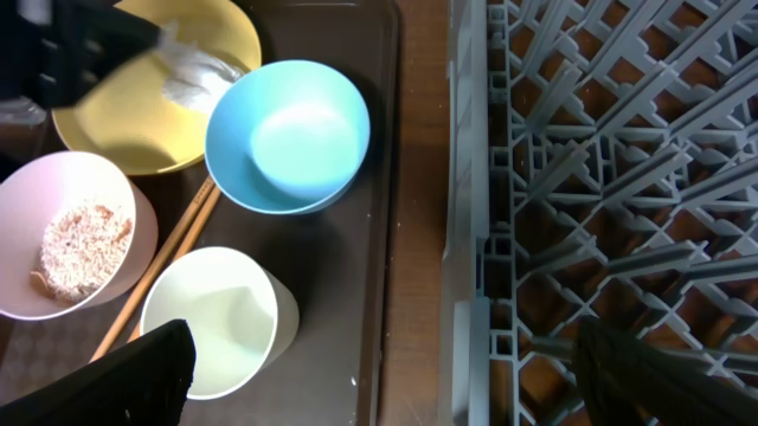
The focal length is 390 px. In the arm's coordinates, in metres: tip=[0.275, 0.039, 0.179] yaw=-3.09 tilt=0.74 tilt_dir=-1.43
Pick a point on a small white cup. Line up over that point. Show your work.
Small white cup: at (214, 290)
Where the gripper would land: (396, 341)
Gap right in the picture ≈ -0.118 m
Gap up in the picture ≈ 0.031 m
Picture right, in the arm's axes = (cos(yaw), sin(yaw)) = (cos(-3.09), sin(-3.09)) = (-0.999, -0.052)
Picture up, in the arm's axes = (-sin(yaw), cos(yaw)) = (0.052, -0.999)
Move = gap right * picture right + gap up * picture up = -0.118 * (-0.999, -0.052) + 0.031 * (0.052, -0.999) = (0.119, -0.025) m
Target = tip + move = (0.275, 0.039) + (0.119, -0.025) = (0.394, 0.014) m
Length of the move = sqrt(0.119^2 + (-0.025)^2) = 0.122 m
Lined up before the move (within 0.02 m)? 0.122 >= 0.02, so no
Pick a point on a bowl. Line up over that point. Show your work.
Bowl: at (64, 178)
Where the gripper would land: (396, 341)
Gap right in the picture ≈ -0.246 m
Gap up in the picture ≈ 0.114 m
Picture right, in the arm's axes = (cos(yaw), sin(yaw)) = (cos(-3.09), sin(-3.09)) = (-0.999, -0.052)
Picture up, in the arm's axes = (-sin(yaw), cos(yaw)) = (0.052, -0.999)
Move = gap right * picture right + gap up * picture up = -0.246 * (-0.999, -0.052) + 0.114 * (0.052, -0.999) = (0.252, -0.101) m
Target = tip + move = (0.275, 0.039) + (0.252, -0.101) = (0.527, -0.062) m
Length of the move = sqrt(0.252^2 + (-0.101)^2) = 0.271 m
Lined up before the move (within 0.02 m)? 0.271 >= 0.02, so no
